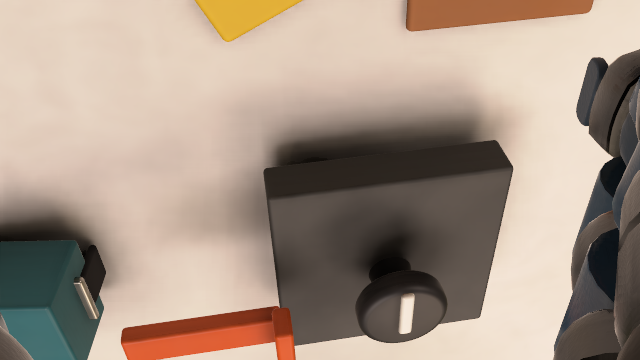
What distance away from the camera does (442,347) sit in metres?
0.415

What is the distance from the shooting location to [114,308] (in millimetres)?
339

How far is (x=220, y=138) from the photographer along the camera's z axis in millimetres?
276

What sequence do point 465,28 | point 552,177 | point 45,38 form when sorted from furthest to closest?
point 552,177 > point 465,28 > point 45,38

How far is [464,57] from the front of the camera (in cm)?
26.8

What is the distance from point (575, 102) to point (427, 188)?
0.292 ft

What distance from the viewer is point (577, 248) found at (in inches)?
4.39

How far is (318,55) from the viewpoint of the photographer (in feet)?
0.842

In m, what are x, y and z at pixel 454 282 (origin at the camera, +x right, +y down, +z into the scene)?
(0.069, 0.053, 0.317)

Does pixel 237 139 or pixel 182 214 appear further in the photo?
pixel 182 214

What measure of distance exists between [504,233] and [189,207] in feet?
0.578

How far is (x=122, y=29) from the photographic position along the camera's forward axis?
9.31 inches

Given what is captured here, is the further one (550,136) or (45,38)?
(550,136)

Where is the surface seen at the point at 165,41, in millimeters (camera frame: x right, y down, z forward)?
(-61, -55, 242)

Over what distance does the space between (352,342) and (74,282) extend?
184 millimetres

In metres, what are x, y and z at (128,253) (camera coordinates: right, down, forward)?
(-0.098, 0.038, 0.314)

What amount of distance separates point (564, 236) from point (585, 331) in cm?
28.9

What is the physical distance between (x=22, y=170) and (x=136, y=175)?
0.048 metres

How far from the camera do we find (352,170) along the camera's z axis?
272mm

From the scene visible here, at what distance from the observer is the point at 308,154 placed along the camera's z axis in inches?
11.42

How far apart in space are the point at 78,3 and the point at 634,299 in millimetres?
220

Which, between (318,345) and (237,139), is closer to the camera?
(237,139)

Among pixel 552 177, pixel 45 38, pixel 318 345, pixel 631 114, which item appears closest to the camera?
pixel 631 114
